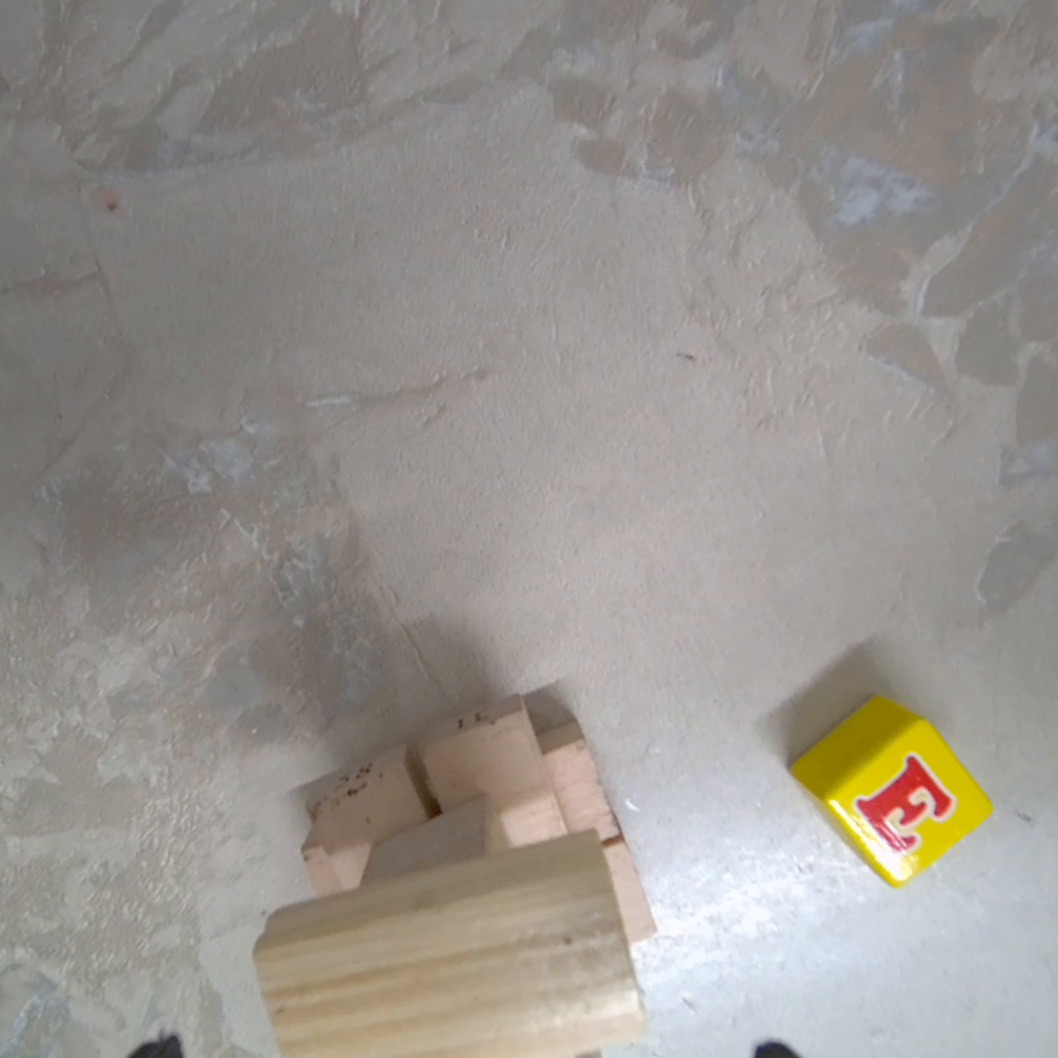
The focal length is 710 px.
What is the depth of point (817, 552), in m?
0.174
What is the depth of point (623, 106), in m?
0.162
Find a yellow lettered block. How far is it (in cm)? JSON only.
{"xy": [887, 778], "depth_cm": 16.1}
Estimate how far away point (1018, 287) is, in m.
0.164
